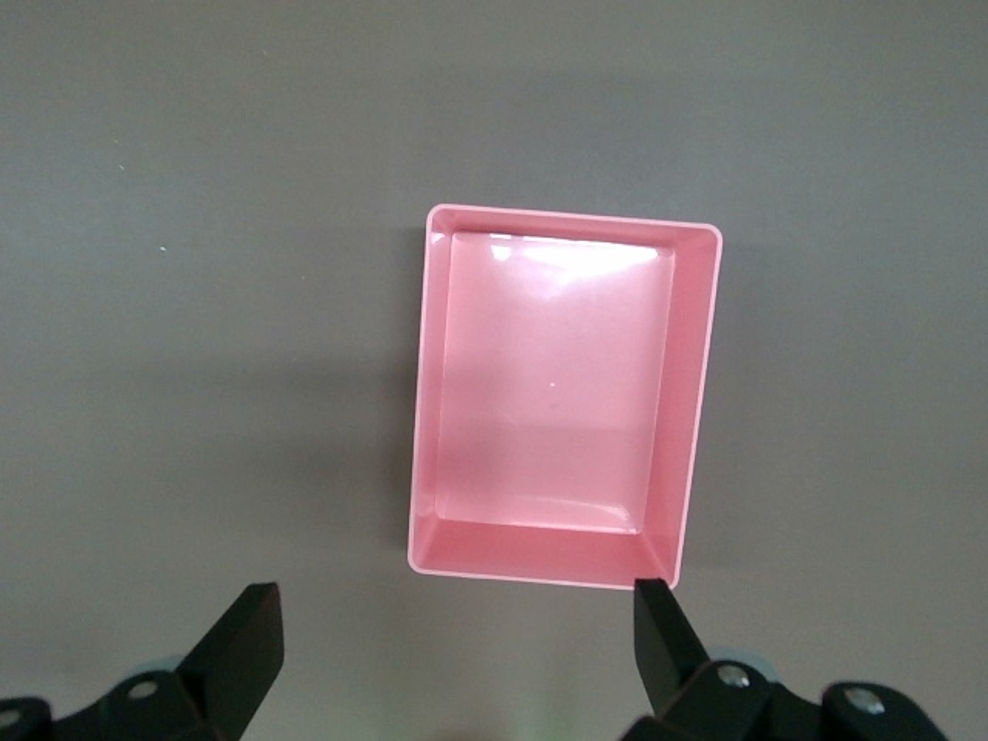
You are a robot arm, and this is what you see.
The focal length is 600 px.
Given the gripper's current pointing direction, how far ahead of the fingertips is the empty pink bin at (x=548, y=386)?
Answer:
44.3cm along the approach axis.
Looking at the image, how far left or right of the fingertips is the empty pink bin at (x=548, y=386)?
Answer:
For the empty pink bin at (x=548, y=386): 6.7cm to the right.
